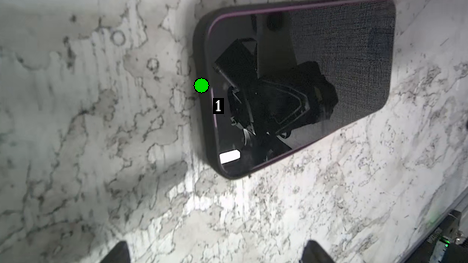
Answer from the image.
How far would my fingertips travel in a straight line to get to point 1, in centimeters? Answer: Around 6cm
